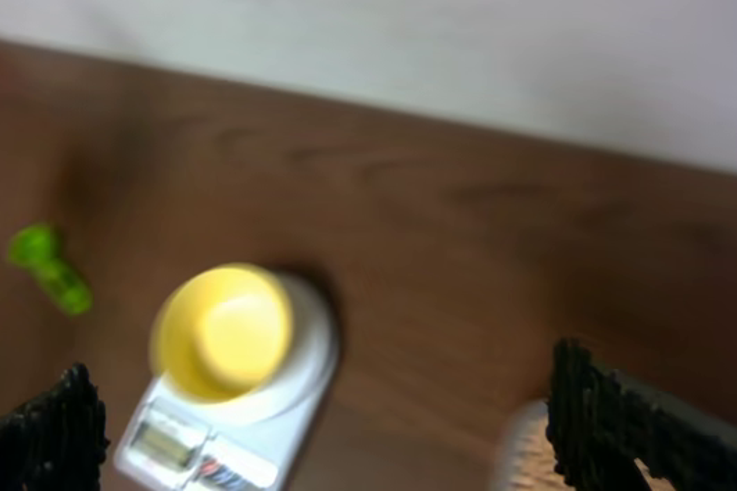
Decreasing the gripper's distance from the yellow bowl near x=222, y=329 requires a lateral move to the left.
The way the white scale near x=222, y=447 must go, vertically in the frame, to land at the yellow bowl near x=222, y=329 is up.
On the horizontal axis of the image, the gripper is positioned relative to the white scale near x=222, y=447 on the right.
